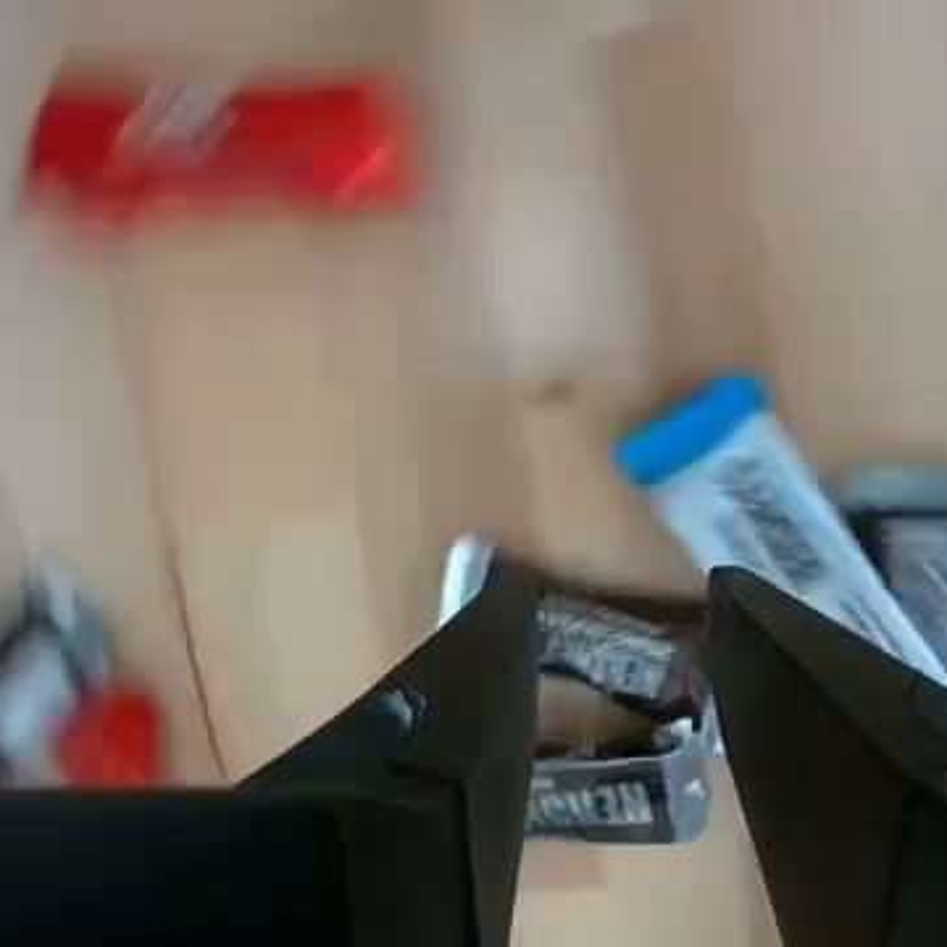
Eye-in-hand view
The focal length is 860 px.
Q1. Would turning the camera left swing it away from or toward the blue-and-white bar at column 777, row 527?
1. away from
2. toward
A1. 1

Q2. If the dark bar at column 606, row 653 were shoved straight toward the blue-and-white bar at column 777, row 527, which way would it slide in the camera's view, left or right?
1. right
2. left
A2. 1

